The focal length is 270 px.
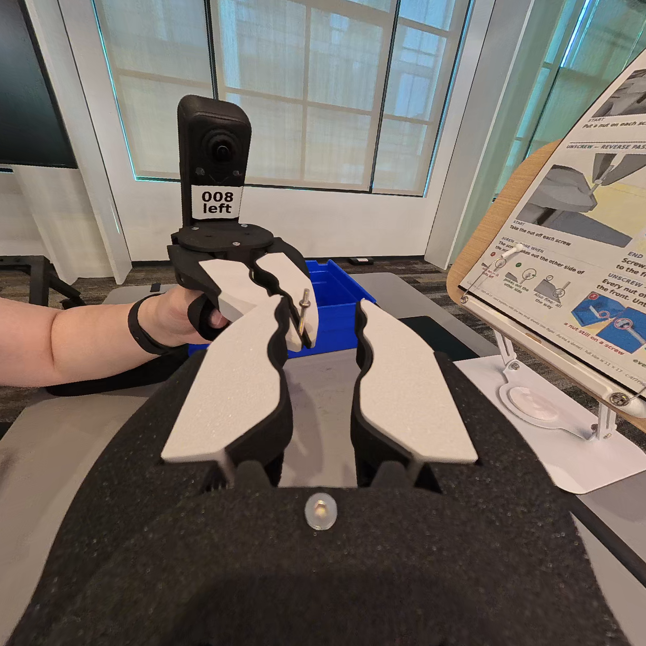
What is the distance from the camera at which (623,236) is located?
26.7 centimetres

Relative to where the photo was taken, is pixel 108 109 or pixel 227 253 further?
pixel 108 109

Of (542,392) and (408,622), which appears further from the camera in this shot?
(542,392)

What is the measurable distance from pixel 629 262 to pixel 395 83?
328.3cm

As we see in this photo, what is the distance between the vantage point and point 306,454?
318mm

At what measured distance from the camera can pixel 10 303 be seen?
304 mm

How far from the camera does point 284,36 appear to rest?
86.54 inches

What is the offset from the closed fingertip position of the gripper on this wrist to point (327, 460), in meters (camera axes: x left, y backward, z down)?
(-0.006, -0.171, 0.169)

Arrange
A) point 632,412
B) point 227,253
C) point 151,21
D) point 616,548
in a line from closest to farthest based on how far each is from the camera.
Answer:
point 227,253, point 632,412, point 616,548, point 151,21

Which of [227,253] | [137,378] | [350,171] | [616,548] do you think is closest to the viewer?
[227,253]

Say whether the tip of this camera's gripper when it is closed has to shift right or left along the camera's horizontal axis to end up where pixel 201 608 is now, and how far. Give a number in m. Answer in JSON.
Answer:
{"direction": "left", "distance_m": 0.017}

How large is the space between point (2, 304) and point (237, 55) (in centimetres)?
283.6

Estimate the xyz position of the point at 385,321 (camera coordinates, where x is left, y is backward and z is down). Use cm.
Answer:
(-2.5, -10.8, 0.0)

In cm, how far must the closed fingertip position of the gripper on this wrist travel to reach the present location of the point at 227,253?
9.7

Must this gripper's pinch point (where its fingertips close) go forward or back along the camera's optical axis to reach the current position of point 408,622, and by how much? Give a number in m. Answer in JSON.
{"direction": "back", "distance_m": 0.105}

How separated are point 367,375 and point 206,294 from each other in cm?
14.0

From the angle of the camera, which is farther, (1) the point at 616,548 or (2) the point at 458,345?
(2) the point at 458,345

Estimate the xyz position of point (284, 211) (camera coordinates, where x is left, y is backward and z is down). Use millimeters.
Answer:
(395, -2778, -1143)

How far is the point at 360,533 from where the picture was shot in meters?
0.046

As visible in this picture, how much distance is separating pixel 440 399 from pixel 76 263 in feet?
9.845

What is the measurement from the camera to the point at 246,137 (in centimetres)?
18.6

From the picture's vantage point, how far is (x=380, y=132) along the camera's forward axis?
2.782m

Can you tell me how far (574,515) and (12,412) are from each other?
180.8 cm

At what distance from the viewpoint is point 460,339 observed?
0.559m

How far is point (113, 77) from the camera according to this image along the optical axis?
6.546 ft

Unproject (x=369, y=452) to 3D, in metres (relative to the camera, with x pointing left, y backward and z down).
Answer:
(-0.012, -0.072, 0.034)

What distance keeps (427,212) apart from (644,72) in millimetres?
3349
